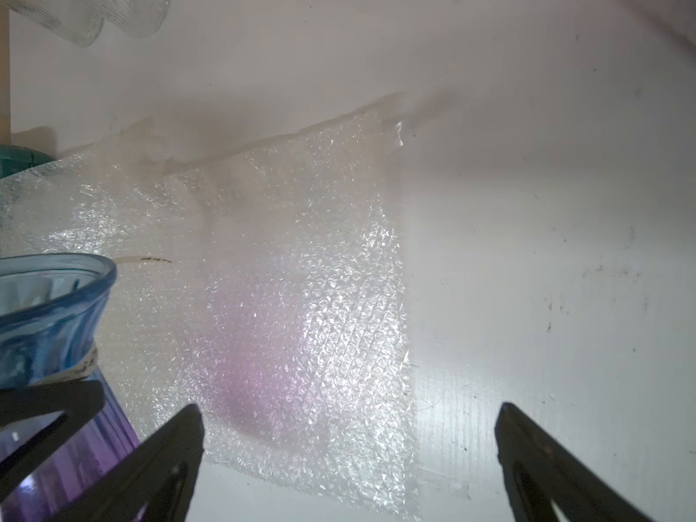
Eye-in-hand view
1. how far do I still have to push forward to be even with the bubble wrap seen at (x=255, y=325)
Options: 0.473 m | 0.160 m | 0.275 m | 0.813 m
0.160 m
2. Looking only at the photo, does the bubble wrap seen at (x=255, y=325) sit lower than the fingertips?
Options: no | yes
no
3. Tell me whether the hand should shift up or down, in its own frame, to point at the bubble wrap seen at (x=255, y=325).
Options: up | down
down
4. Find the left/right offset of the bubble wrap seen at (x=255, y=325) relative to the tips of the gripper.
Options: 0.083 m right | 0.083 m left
0.083 m left
